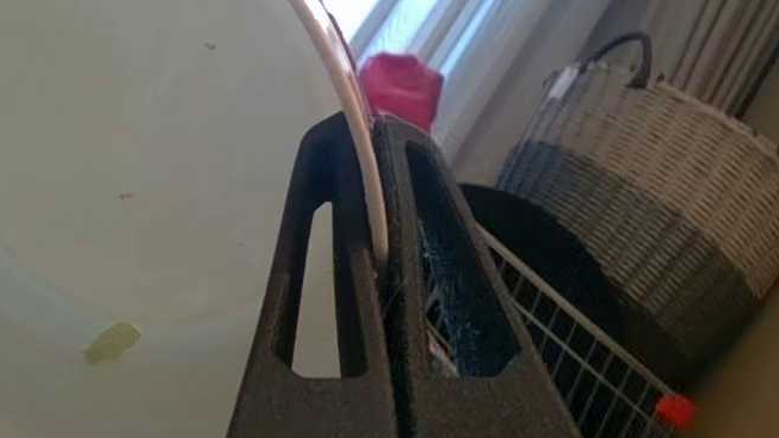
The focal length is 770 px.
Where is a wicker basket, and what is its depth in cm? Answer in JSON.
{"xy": [655, 176], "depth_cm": 94.0}
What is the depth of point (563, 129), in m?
1.02
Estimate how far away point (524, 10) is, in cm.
126.8
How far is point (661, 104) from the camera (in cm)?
97.2
